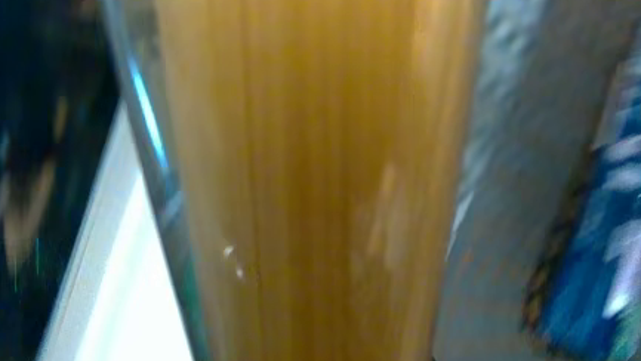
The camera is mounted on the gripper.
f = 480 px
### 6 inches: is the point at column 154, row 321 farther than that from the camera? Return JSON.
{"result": true}

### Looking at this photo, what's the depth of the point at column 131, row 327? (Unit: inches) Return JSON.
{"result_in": 14.1}

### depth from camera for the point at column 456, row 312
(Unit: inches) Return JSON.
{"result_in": 14.6}

